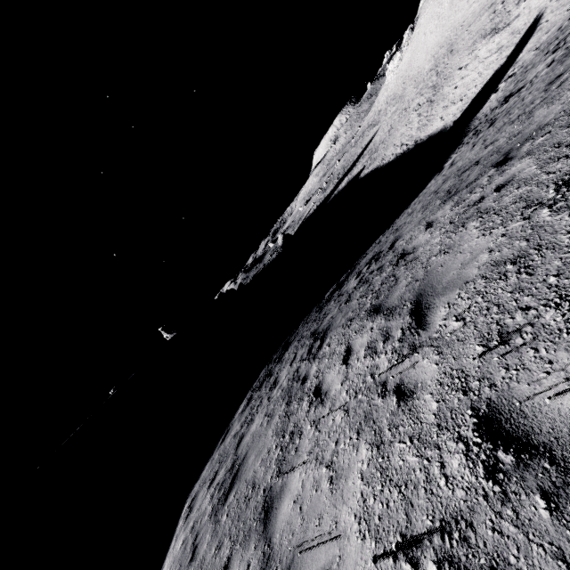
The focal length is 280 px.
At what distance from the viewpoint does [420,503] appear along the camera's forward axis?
2377 mm

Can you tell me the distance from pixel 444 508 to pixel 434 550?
0.29m

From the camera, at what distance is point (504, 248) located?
356 centimetres

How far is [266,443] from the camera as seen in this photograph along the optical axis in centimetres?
657

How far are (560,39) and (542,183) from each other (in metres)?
15.9

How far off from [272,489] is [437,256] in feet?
16.9

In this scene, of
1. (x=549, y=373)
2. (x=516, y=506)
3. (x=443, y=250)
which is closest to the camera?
(x=516, y=506)

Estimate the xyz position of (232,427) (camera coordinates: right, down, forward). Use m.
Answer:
(-1.92, 5.27, 10.51)

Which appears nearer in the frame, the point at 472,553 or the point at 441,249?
the point at 472,553

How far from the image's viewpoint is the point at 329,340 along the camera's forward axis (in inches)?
298

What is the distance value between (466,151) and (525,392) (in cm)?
1431

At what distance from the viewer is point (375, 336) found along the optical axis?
518 centimetres

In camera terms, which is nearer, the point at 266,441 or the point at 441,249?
the point at 441,249

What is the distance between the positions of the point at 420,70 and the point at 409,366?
230 ft

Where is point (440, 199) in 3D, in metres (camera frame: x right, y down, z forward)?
(4.75, -2.60, 8.71)

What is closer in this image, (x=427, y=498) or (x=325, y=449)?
(x=427, y=498)

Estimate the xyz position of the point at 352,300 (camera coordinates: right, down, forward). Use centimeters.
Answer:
(204, 47, 865)

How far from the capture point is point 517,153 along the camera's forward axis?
5.43 metres

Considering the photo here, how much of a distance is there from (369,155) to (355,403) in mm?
65746

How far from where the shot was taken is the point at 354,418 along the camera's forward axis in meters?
4.10

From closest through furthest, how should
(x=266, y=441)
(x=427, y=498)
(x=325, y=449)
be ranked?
(x=427, y=498) → (x=325, y=449) → (x=266, y=441)

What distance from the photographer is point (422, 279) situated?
517 cm

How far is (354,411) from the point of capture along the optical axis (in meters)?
4.20
